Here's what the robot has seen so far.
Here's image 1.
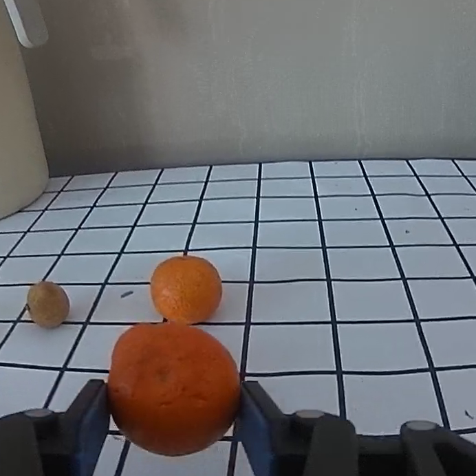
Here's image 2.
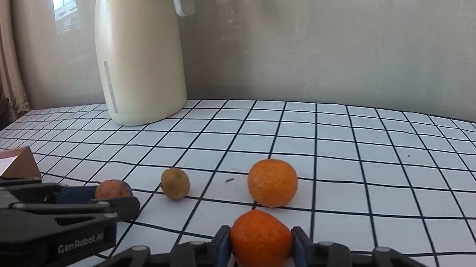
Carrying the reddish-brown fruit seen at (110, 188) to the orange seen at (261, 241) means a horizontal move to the right in the frame.
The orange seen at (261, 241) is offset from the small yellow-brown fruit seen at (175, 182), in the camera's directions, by 70 millimetres right, 23 millimetres down and 85 millimetres back.
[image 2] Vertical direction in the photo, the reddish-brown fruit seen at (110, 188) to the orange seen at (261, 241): down.
